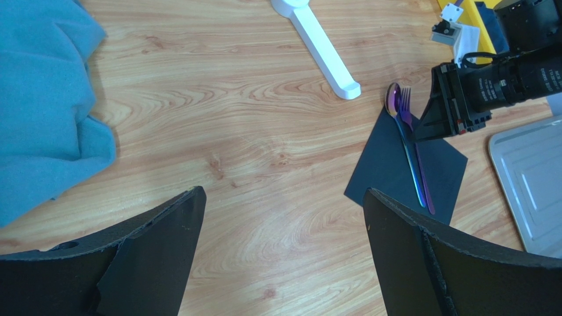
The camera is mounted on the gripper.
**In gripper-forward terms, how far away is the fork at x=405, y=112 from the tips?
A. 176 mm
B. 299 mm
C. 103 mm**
B

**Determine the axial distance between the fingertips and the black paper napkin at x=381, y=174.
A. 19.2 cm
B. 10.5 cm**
A

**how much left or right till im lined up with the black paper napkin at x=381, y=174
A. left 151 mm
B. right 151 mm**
B

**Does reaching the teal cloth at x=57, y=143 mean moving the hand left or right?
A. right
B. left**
B

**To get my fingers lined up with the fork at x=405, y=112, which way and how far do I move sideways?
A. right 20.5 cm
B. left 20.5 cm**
A

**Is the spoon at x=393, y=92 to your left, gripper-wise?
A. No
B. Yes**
A

